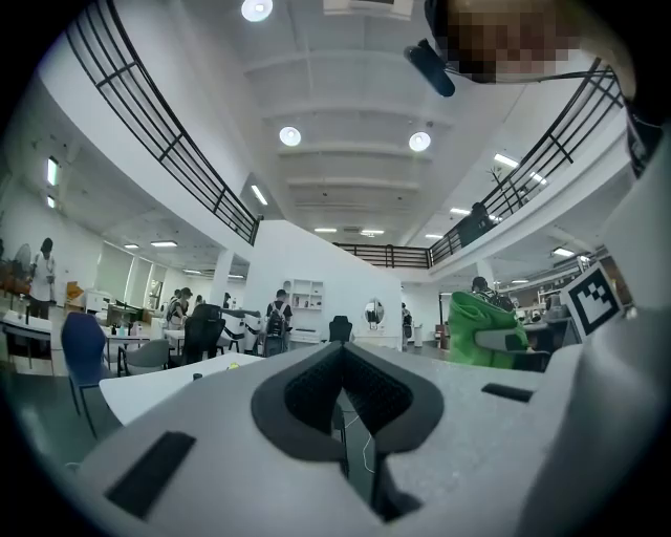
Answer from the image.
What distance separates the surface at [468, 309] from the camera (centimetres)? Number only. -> 17.7
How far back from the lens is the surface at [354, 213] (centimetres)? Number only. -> 708.2
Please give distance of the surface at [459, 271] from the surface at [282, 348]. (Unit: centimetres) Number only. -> 476.1
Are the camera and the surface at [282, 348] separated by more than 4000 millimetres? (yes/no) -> No.
